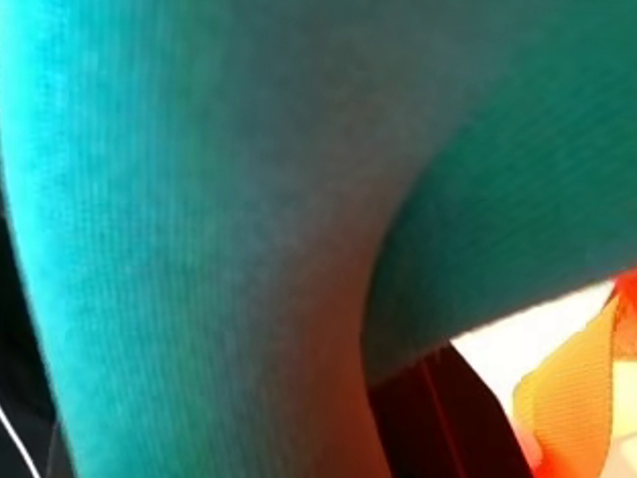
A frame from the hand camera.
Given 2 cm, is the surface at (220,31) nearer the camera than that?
No.

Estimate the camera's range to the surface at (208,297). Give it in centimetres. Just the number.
5.2

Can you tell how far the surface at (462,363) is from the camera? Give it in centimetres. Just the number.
7.0

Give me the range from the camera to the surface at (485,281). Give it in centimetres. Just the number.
6.4

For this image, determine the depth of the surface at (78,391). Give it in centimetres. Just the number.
5.4

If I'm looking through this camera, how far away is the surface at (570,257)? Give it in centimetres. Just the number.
6.4

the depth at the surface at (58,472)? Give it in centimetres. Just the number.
6.3

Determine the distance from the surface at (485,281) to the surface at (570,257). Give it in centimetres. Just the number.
0.7

